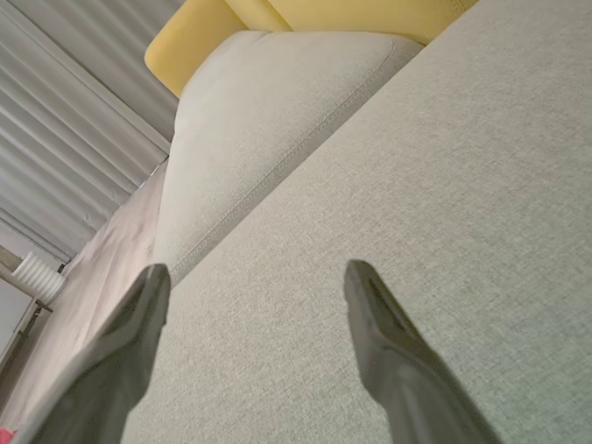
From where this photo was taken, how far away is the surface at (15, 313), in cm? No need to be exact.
262 centimeters.
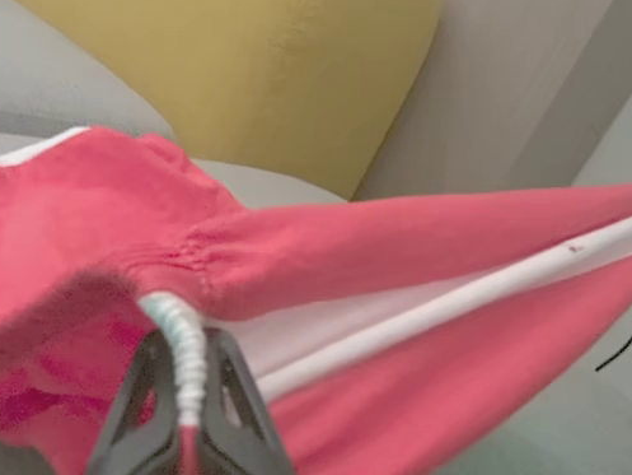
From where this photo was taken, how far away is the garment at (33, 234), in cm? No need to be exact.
22 centimeters.
